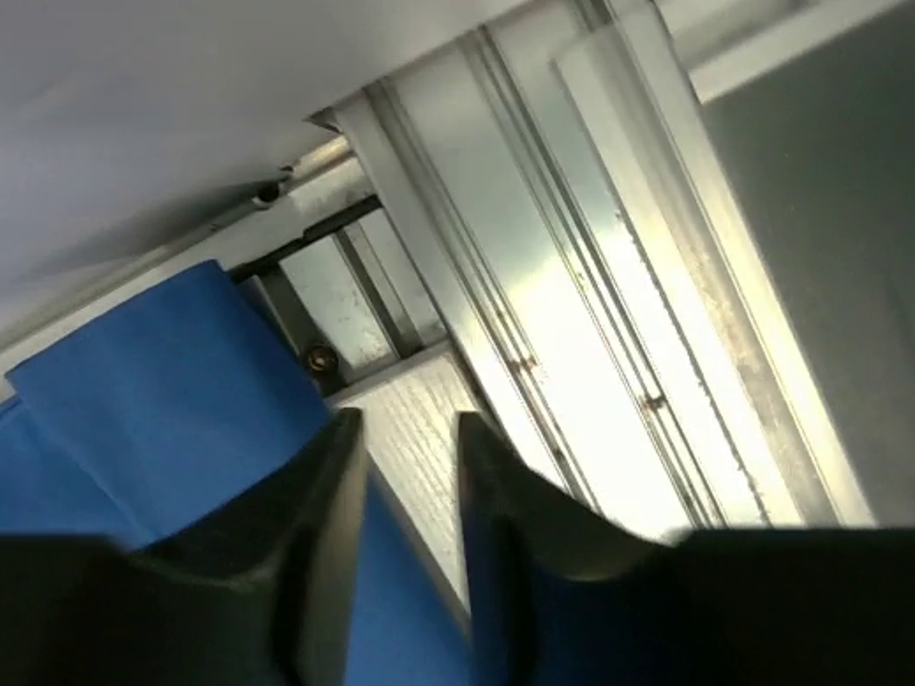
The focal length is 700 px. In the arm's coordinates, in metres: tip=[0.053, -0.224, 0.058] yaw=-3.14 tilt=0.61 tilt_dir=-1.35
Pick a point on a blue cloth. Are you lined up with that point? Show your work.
Blue cloth: at (126, 462)
Where the gripper would land if it went straight down: (432, 329)
Error right in the picture ≈ -0.094 m
Error up in the picture ≈ -0.040 m
Picture right, in the arm's axes = (cos(yaw), sin(yaw)) = (cos(-3.14), sin(-3.14)) = (-1.000, -0.002)
Picture up, in the arm's axes = (-sin(yaw), cos(yaw)) = (0.002, -1.000)
Move = error right * picture right + error up * picture up = -0.094 * (-1.000, -0.002) + (-0.040) * (0.002, -1.000) = (0.094, 0.040) m
Goal = tip + move = (0.053, -0.224) + (0.094, 0.040) = (0.147, -0.184) m
Length of the move = sqrt(0.094^2 + 0.040^2) = 0.102 m
Lined up (within 0.02 m)? 0.102 >= 0.02, so no
